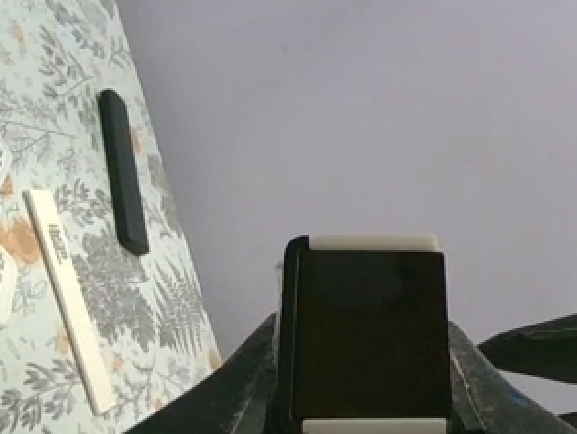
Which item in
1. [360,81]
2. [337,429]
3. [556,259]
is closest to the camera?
[337,429]

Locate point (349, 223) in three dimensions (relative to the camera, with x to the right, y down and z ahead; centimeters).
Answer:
(6.7, 0.8, 83.4)

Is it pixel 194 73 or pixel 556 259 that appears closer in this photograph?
pixel 556 259

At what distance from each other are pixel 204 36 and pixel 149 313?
1.211 feet

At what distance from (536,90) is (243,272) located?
375mm

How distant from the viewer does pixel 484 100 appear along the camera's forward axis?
817 mm

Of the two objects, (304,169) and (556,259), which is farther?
(304,169)

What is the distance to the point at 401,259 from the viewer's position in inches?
4.13

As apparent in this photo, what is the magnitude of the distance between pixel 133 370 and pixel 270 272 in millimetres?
285

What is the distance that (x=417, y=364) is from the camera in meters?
0.098

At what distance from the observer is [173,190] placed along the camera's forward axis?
0.873 metres

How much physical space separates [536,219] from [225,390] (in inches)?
29.28

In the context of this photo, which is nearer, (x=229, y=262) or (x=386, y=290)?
(x=386, y=290)

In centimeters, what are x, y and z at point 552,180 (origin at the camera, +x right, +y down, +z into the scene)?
(28.2, -3.9, 79.6)

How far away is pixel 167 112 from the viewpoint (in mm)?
883

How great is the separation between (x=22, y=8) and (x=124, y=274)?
215 millimetres

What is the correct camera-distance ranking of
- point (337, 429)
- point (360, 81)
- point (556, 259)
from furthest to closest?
point (360, 81) → point (556, 259) → point (337, 429)

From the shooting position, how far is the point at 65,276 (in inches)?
20.46

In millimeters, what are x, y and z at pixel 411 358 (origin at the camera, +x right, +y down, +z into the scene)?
(16, 18, 98)

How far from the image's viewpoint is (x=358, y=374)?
3.86 inches

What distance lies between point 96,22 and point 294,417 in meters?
0.724

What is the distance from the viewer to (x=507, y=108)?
81.1cm

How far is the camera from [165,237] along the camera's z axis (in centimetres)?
75.3
